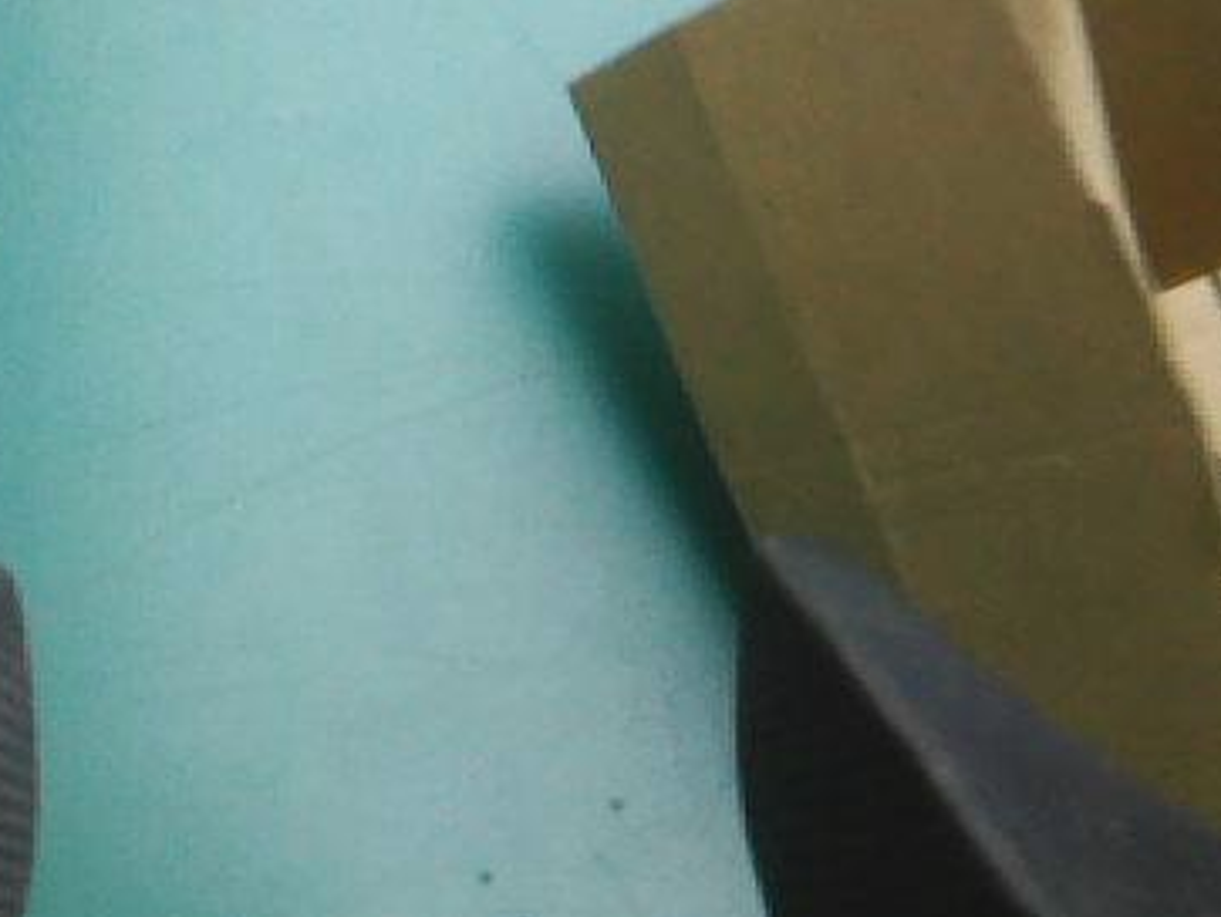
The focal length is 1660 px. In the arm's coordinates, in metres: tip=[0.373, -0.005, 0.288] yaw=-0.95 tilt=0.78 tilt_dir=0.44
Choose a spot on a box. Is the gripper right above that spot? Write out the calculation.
Box: pixel (888, 251)
Where the gripper would land: (183, 844)
Error right in the picture ≈ 0.112 m
Error up in the picture ≈ 0.088 m
Picture right, in the arm's axes = (cos(yaw), sin(yaw)) = (cos(-0.95), sin(-0.95)) = (0.582, -0.813)
Picture up, in the arm's axes = (-sin(yaw), cos(yaw)) = (0.813, 0.582)
Move = error right × picture right + error up × picture up = 0.112 × (0.582, -0.813) + 0.088 × (0.813, 0.582) = (0.137, -0.040) m
Goal = tip + move = (0.373, -0.005) + (0.137, -0.040) = (0.510, -0.045) m
Length of the move = √(0.137² + (-0.040)²) = 0.143 m
Lined up (within 0.02 m)? 0.143 ≥ 0.02, so no
